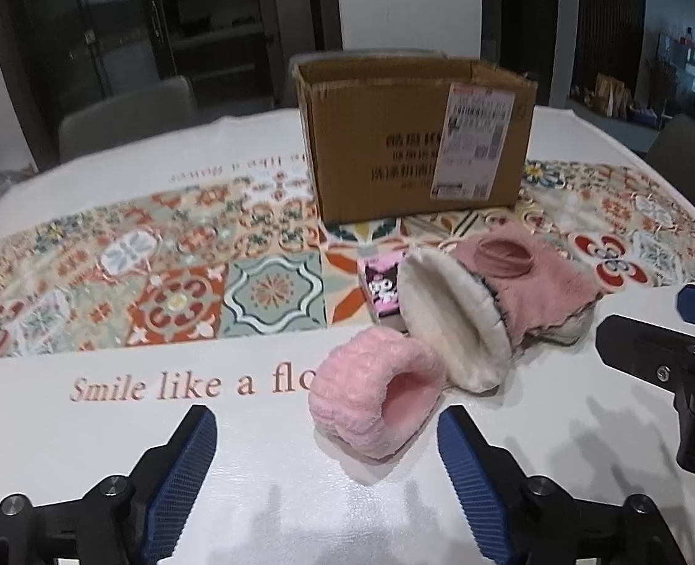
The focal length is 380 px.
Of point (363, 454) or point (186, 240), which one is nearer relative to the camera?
point (363, 454)

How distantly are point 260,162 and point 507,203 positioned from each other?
0.350 metres

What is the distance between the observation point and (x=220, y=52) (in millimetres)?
2775

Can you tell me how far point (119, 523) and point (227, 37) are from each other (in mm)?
3561

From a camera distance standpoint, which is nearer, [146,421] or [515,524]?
[515,524]

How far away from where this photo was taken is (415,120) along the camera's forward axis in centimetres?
32.8

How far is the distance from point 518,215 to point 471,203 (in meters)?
0.062

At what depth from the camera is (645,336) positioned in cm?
9.6

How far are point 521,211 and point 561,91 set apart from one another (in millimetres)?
2695

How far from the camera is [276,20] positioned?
139.6cm

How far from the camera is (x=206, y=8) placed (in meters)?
2.741

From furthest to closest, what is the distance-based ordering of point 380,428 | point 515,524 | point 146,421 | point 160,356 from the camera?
point 160,356
point 146,421
point 380,428
point 515,524

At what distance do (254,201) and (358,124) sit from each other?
0.186m

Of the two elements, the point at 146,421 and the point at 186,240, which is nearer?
the point at 146,421

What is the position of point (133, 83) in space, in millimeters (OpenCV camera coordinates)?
(-961, -945, 1375)

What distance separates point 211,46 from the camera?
2726 millimetres

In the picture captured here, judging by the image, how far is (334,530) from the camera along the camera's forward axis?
0.186 meters

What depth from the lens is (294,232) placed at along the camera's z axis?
0.398 meters

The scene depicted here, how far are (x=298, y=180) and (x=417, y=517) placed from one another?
41.6cm

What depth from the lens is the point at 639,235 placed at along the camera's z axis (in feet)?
1.259

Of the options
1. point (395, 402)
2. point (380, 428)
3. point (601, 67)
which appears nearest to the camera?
point (380, 428)

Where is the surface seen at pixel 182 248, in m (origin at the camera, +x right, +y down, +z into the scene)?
(-0.182, -0.040, 0.393)

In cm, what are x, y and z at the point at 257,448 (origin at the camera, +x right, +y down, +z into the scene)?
(-5.8, 10.8, 22.6)
